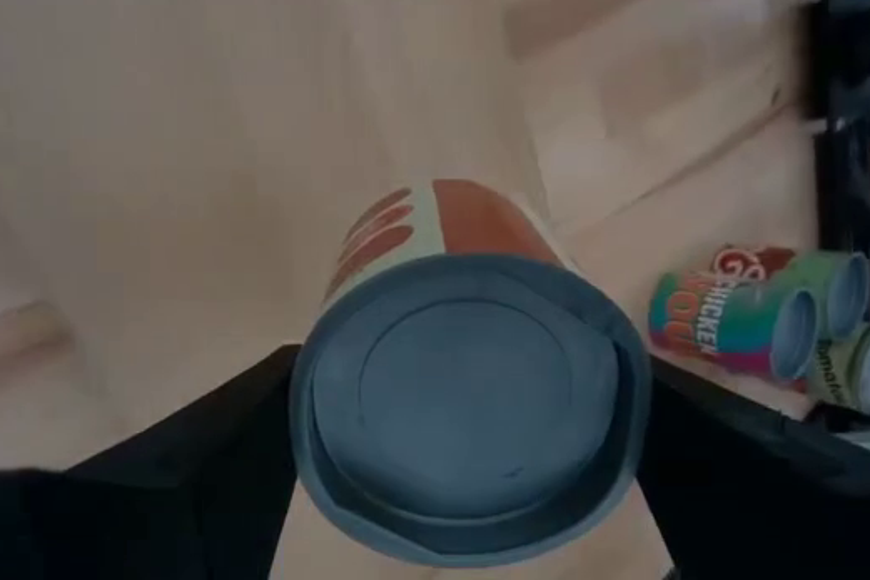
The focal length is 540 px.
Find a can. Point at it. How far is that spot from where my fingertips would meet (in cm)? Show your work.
Where the fingertips would meet: pixel (471, 378), depth ≈ 11.0 cm
Can: pixel (735, 321), depth ≈ 34.7 cm
Forward = object depth − fingertip depth = 34.7 − 11.0 = 23.7 cm
Right of the fingertips ≈ 19.3 cm
Down from the fingertips ≈ 0.5 cm
Total distance = √(forward² + right² + down²) = √(23.7² + 19.3² + 0.5²) = 30.6 cm
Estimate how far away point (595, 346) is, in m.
0.096
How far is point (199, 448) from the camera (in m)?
0.064
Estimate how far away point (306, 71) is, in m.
0.190
